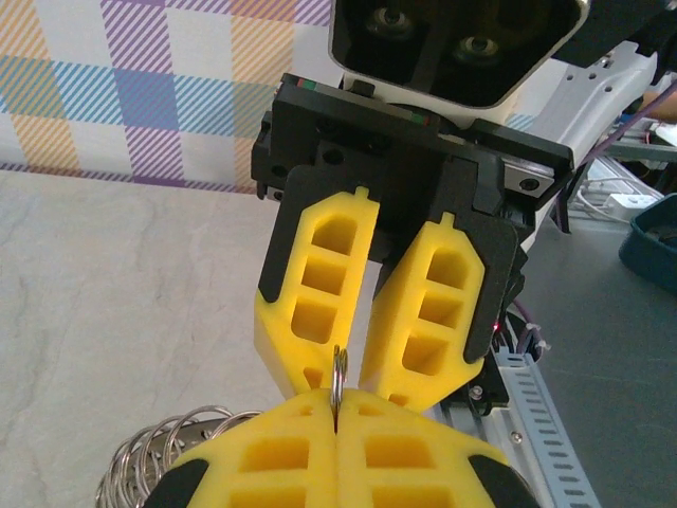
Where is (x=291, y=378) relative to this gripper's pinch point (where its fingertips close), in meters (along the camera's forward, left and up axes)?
(0.008, 0.011, 0.005)

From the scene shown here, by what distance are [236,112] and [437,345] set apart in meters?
0.62

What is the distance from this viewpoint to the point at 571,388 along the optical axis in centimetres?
43.6

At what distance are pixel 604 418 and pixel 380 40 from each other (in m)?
0.46

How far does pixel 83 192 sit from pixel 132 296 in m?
0.26

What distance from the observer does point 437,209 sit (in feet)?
0.36

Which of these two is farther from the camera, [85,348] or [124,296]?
[124,296]

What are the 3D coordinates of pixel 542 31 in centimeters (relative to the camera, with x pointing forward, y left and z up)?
(7.5, -3.8, 4.1)

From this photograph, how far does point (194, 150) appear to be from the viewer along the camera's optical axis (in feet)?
2.25

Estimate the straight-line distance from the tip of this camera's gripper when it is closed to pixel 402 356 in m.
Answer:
0.03

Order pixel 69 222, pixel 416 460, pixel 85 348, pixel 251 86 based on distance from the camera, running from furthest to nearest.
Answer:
pixel 251 86 → pixel 69 222 → pixel 85 348 → pixel 416 460

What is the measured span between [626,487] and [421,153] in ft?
1.33

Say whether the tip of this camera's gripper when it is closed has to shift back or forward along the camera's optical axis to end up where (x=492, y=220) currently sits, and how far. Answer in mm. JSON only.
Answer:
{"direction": "forward", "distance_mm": 19}

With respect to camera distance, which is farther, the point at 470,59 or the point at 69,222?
the point at 69,222

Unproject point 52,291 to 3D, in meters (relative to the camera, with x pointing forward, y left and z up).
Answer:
(0.464, 0.316, -0.041)

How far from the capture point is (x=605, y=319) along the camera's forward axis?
0.53 meters

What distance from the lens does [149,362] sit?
407 millimetres

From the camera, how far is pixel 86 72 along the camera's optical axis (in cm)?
61.2

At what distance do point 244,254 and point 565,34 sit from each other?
504mm

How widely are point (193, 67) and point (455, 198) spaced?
0.61 meters

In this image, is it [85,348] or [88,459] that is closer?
[88,459]

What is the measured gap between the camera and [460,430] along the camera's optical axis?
38.7cm

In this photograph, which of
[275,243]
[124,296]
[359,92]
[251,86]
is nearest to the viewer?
[275,243]

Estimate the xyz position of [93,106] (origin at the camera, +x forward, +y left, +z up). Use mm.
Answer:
(641, 372, 232)

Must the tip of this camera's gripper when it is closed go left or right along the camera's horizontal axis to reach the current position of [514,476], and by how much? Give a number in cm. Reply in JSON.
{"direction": "right", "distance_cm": 2.5}

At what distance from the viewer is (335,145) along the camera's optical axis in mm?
118

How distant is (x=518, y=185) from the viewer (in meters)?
0.13
